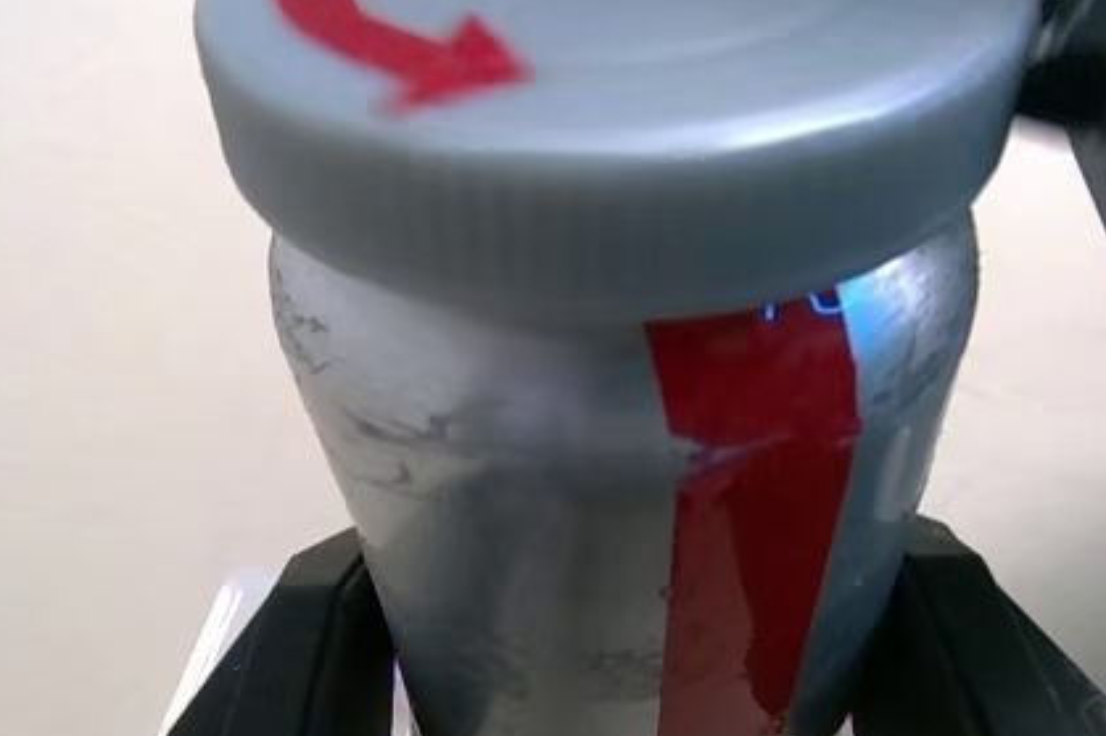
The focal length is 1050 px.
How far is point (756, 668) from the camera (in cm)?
9.5
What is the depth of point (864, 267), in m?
0.07
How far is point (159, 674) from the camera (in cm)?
23.5
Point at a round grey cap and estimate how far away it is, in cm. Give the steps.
Pixel: (539, 93)
Edges: (212, 94), (1014, 94)
Apparent size = 1014 - 212 = 802 px
True size ≈ 5.1 cm
Distance from the camera = focal length * true size / apparent size = 1050 * 5.1 / 802 = 6.7 cm
